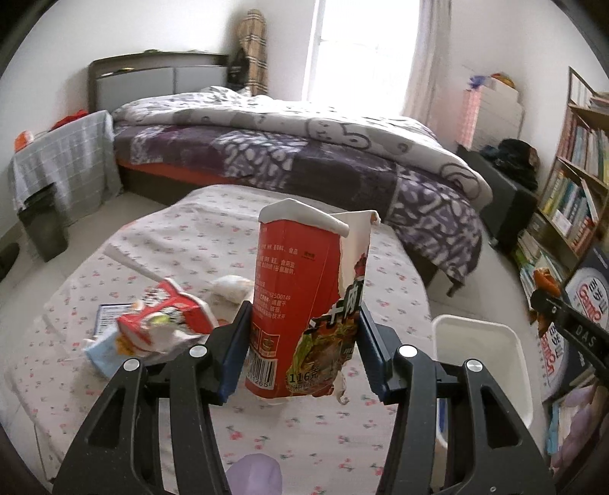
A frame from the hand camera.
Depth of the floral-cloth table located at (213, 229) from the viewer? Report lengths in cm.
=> ~42.1 centimeters.
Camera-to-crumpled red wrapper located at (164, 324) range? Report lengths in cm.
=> ~18.5 centimeters.
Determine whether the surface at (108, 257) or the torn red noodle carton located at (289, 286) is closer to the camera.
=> The torn red noodle carton located at (289, 286).
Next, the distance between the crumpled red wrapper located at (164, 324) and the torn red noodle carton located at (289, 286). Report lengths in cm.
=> ~16.7 centimeters.
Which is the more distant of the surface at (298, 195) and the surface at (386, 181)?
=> The surface at (298, 195).
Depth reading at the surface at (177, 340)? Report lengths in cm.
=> ~19.6 centimeters.
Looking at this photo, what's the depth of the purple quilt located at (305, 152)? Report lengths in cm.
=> ~58.9 centimeters.
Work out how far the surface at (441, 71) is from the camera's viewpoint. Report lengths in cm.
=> ~151.0 centimeters.
